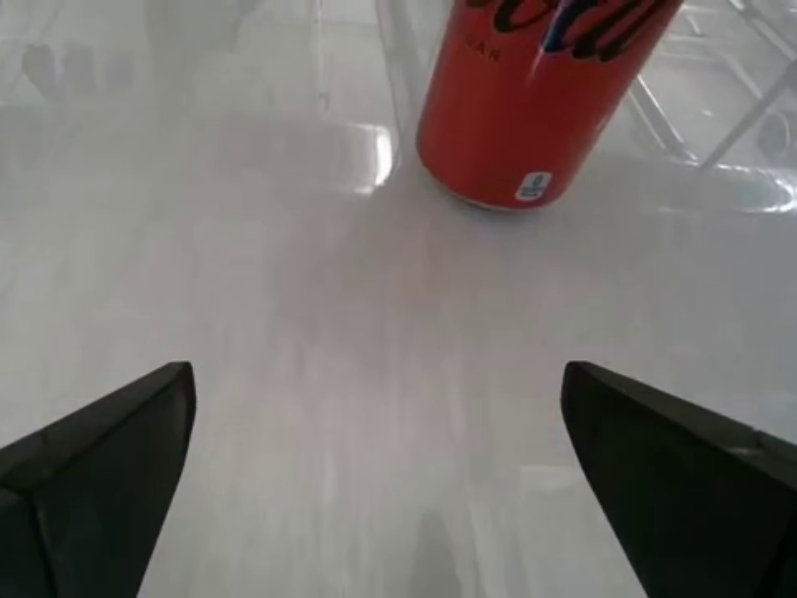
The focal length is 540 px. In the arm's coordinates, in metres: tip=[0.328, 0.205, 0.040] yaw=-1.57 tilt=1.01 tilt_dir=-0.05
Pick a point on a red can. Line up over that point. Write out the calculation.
Red can: pixel (535, 92)
Spot straight below the gripper: (358, 480)
Gap right in the picture ~ 0.055 m
Gap up in the picture ~ 0.111 m
Picture right, in the arm's axes = (cos(yaw), sin(yaw)) = (cos(-1.57), sin(-1.57)) = (0.001, -1.000)
Picture up, in the arm's axes = (-sin(yaw), cos(yaw)) = (1.000, 0.001)
Move = gap right * picture right + gap up * picture up = 0.055 * (0.001, -1.000) + 0.111 * (1.000, 0.001) = (0.111, -0.055) m
New position = tip + move = (0.328, 0.205) + (0.111, -0.055) = (0.439, 0.150) m
Length of the move = sqrt(0.111**2 + (-0.055)**2) = 0.124 m
Lined up before the move (within 0.02 m)? 0.124 >= 0.02, so no
